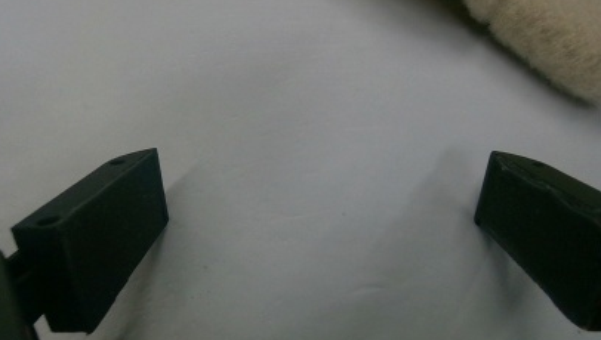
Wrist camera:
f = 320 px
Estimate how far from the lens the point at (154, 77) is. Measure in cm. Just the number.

11.6

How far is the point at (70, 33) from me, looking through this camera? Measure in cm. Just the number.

12.4

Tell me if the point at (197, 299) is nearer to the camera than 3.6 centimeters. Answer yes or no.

no

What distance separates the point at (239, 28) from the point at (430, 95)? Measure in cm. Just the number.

7.8

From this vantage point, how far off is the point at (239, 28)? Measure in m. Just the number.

0.127

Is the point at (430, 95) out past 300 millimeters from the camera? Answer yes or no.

no

